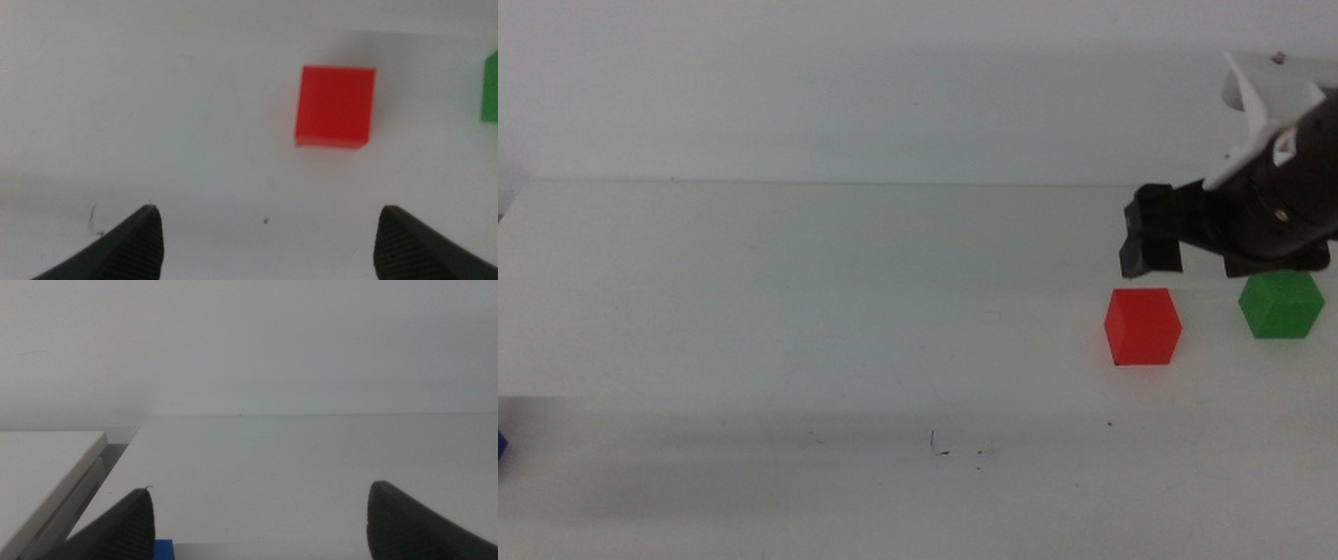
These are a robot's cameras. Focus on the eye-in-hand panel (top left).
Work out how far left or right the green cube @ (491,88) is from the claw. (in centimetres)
17.5 to the right

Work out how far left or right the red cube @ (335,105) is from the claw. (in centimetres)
5.2 to the right

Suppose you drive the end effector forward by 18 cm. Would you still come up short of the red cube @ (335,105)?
no

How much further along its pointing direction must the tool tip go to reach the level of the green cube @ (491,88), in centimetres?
16.3

